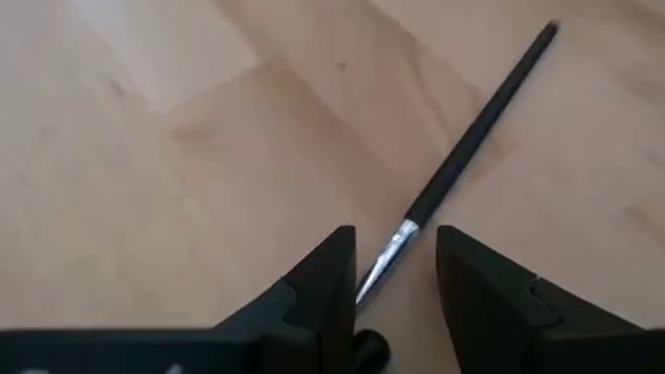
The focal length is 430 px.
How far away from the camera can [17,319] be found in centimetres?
10.8

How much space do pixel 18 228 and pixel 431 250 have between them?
11.2cm

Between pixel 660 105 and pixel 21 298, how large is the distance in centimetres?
20.3

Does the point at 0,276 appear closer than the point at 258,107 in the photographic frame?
Yes

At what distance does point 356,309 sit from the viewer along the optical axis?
107 mm

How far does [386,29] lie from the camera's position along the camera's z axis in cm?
15.8

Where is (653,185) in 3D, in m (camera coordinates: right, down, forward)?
(0.100, -0.001, 0.125)

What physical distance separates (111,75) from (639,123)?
0.18 metres

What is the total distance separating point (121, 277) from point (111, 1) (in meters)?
0.11

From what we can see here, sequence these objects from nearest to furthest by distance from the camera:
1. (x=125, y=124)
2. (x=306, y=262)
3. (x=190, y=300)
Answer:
(x=306, y=262) → (x=190, y=300) → (x=125, y=124)

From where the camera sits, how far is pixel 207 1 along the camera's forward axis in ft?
0.54

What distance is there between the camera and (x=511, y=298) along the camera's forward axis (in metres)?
0.07

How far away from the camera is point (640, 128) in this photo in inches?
5.35

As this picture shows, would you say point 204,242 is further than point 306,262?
Yes

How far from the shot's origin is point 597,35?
6.23 inches

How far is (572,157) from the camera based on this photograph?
130mm

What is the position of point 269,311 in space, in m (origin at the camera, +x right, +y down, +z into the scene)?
(-0.009, 0.019, 0.065)

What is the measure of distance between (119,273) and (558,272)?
4.57 inches

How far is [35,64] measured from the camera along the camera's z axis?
0.487ft

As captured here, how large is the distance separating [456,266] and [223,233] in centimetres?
6.4

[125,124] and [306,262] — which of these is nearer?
[306,262]

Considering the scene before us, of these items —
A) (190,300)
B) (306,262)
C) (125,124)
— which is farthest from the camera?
(125,124)

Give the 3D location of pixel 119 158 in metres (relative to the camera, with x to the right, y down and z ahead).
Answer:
(-0.063, -0.008, 0.130)
